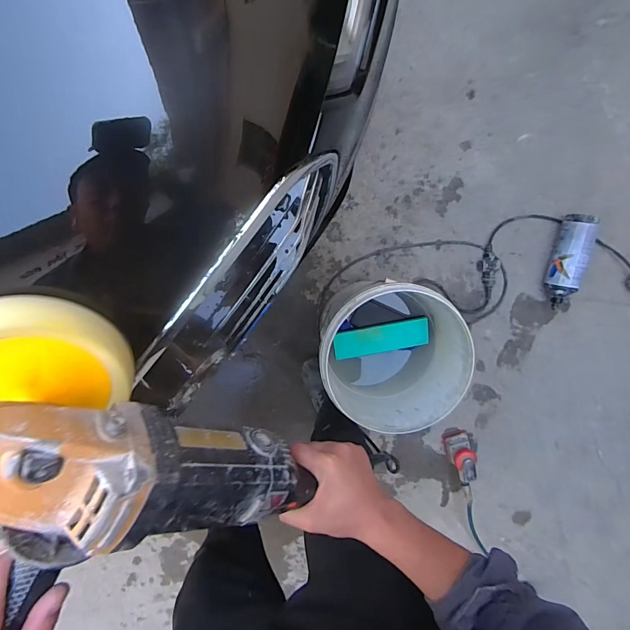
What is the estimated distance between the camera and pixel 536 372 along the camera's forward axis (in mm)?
1253

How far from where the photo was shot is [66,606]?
50.25 inches

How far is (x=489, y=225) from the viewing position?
45.03 inches

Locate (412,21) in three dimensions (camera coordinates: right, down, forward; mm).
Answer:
(265, -802, 1049)

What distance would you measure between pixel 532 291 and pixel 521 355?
212 mm

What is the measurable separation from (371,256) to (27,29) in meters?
1.27

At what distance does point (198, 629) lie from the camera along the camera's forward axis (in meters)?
0.63

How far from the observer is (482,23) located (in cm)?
103.8

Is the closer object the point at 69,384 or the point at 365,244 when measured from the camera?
the point at 69,384

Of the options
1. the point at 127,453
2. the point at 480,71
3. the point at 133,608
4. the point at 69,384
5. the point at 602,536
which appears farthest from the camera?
the point at 602,536

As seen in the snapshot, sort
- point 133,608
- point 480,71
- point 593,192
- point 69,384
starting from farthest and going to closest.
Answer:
point 133,608, point 593,192, point 480,71, point 69,384

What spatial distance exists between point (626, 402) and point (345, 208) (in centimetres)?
120.4

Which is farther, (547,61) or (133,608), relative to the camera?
(133,608)

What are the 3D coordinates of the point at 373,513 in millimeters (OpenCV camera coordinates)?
(61, 210, 392)

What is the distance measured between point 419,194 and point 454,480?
965mm

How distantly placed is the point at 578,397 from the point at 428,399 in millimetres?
768

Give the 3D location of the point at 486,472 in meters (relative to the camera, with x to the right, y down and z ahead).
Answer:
(0.607, 0.558, 1.321)

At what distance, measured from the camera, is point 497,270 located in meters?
1.17

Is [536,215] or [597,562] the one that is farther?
[597,562]

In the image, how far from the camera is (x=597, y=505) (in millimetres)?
1441

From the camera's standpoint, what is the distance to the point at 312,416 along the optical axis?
118.1 cm

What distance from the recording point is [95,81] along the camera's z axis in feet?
3.44

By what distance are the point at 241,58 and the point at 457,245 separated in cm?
83.6
